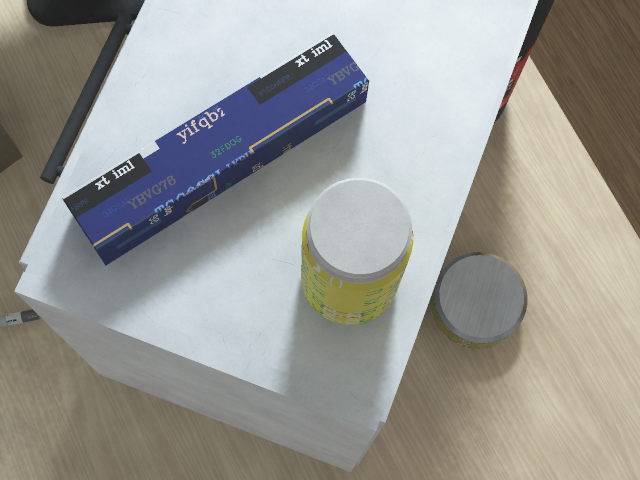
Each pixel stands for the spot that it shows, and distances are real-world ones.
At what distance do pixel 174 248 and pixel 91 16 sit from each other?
1.523 feet

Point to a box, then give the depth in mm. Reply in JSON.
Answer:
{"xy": [217, 148], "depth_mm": 688}

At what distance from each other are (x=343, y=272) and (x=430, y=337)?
17.41 inches

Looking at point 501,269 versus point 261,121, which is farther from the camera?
point 501,269

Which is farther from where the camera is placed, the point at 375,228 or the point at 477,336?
the point at 477,336

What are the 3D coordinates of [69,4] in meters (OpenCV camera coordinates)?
(-0.250, -0.235, 1.090)

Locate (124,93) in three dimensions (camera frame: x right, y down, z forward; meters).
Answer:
(-0.132, -0.099, 0.735)

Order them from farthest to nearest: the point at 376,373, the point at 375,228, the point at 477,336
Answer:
the point at 477,336 > the point at 376,373 > the point at 375,228

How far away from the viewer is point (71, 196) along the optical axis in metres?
0.677

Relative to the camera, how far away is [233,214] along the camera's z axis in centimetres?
71.3

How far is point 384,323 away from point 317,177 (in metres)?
0.107

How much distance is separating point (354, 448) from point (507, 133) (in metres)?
0.407

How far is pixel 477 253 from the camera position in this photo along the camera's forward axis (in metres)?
1.002

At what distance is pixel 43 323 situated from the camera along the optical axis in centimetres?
100.7

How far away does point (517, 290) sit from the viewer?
3.250ft

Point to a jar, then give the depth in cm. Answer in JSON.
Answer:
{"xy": [355, 250], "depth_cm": 58.8}

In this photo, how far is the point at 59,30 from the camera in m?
1.093

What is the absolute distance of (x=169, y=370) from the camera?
77.7cm

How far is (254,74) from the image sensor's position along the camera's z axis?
2.433 ft
